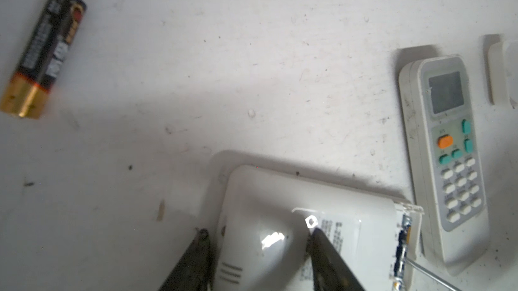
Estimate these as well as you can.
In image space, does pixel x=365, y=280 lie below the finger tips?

yes

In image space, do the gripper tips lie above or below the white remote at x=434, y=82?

below

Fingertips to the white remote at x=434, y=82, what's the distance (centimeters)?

approx. 14.0 centimetres

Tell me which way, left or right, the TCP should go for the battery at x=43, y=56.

left

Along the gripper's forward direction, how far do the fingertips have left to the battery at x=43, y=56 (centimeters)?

approx. 1.3 centimetres

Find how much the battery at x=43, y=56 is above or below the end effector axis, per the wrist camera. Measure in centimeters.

7.2 centimetres up

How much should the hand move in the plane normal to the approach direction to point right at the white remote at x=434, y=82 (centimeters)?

11.4 centimetres right, 4.5 centimetres up

